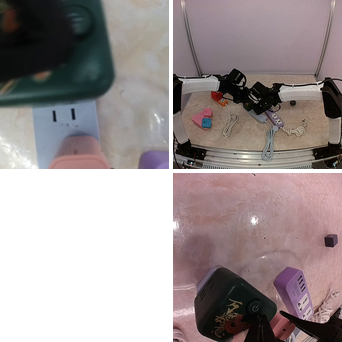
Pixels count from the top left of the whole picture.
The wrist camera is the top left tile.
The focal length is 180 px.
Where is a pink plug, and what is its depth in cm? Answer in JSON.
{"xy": [77, 155], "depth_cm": 7.2}
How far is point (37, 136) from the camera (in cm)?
11.6
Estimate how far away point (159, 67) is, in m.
0.150
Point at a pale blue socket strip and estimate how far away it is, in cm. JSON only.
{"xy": [66, 119], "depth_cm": 11.3}
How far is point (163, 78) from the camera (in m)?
0.149
